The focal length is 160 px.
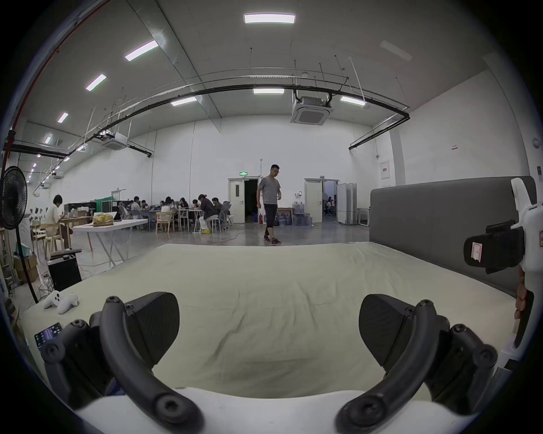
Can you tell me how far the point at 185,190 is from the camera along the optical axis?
7042 mm

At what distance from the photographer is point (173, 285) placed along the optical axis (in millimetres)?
596

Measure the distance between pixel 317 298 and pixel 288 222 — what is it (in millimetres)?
6271

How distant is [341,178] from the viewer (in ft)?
24.234

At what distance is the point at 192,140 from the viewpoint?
6840mm

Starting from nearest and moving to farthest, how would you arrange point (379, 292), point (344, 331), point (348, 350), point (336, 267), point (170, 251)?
point (348, 350) < point (344, 331) < point (379, 292) < point (336, 267) < point (170, 251)

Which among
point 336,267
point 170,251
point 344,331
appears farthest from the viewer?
point 170,251

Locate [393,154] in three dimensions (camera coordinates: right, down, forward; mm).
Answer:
(5972, -3124, 5987)

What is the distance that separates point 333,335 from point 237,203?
23.965ft

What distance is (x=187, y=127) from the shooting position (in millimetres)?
6744

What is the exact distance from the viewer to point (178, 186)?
275.16 inches

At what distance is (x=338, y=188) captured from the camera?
7081 mm

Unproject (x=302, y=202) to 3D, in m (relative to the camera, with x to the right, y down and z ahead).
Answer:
(1.462, -0.708, 7.413)

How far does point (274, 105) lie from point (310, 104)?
3678 millimetres

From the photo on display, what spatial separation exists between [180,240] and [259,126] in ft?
20.506

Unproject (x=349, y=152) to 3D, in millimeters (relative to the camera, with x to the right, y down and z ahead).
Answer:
(4054, -3384, 7279)

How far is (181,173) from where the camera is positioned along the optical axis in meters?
6.953

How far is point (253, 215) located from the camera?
7674 mm

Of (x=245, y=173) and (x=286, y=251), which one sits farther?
(x=245, y=173)

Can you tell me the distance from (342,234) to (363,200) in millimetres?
3999

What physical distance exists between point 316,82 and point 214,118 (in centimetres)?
452.4

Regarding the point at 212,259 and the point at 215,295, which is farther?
the point at 212,259
